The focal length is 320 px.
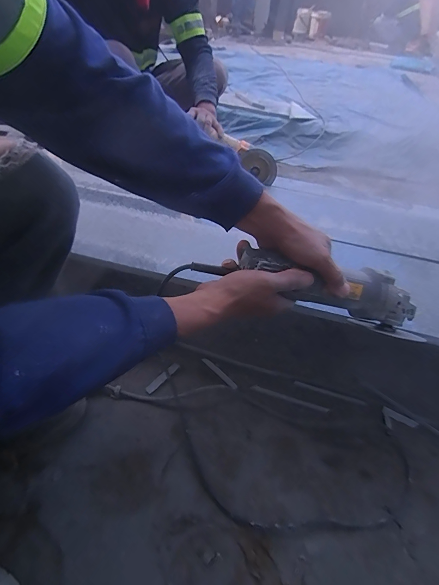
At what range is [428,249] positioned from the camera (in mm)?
671

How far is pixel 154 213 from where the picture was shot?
665 millimetres

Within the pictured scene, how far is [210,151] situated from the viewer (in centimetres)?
35.3

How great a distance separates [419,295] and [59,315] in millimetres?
577

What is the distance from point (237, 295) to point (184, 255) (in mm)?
239

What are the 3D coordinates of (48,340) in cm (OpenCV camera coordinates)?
(-14.8, 4.1, 27.3)

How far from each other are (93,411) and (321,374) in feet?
1.498

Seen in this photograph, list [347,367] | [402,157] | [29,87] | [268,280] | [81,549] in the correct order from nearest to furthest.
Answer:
[29,87]
[268,280]
[81,549]
[347,367]
[402,157]

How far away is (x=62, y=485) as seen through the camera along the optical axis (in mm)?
484

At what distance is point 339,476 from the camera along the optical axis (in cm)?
53.6

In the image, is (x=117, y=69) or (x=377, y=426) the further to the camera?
(x=377, y=426)

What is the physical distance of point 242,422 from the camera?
0.579 metres

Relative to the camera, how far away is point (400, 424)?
61.6 cm

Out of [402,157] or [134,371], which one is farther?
[402,157]

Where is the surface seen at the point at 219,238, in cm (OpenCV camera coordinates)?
(-0.1, -10.7, 62.6)

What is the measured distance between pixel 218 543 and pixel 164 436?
6.88 inches

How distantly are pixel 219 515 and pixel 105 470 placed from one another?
19.2 centimetres

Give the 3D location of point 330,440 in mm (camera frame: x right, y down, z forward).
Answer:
(203, 270, 575)

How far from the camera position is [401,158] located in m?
1.537

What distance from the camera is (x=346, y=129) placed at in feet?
5.546

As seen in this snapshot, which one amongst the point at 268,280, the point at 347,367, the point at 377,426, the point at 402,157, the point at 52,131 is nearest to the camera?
the point at 52,131

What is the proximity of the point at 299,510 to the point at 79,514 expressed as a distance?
334 mm

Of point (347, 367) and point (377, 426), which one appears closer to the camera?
point (377, 426)
